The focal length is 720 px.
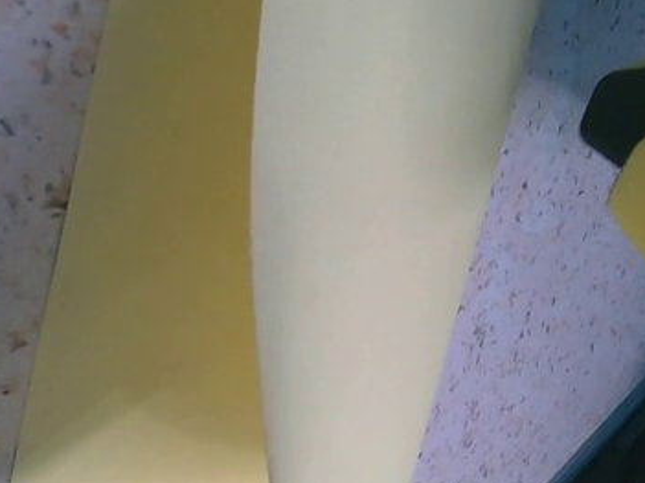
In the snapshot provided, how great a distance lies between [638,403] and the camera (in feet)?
1.244

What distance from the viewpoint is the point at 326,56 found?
117mm

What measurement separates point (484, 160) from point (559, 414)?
149 millimetres

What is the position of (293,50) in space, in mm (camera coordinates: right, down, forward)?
(-5, -29, 112)

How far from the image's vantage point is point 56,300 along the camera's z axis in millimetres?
94

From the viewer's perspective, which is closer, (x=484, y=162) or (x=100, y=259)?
(x=100, y=259)

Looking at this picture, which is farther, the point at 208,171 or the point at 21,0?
the point at 208,171

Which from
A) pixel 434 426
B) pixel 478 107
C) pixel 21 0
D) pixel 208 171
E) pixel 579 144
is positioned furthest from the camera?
pixel 579 144

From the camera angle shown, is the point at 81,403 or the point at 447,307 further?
the point at 447,307

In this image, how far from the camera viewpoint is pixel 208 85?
0.105m

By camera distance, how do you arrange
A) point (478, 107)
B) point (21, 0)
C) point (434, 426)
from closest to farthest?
point (21, 0)
point (478, 107)
point (434, 426)

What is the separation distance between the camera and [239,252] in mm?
117

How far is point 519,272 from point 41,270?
15.2cm

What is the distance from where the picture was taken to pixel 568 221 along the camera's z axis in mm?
229

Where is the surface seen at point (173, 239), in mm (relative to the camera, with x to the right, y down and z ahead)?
(-22, 0, 107)

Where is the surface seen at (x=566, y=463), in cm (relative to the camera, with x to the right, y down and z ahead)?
(10.7, 9.8, 31.2)

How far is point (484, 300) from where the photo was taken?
198 millimetres

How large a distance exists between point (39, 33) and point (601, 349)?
0.887 feet

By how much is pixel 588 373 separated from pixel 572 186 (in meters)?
0.104

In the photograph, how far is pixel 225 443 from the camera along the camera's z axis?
12.8 centimetres

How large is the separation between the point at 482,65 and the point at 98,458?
0.366 feet

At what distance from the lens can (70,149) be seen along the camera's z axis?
0.091 m
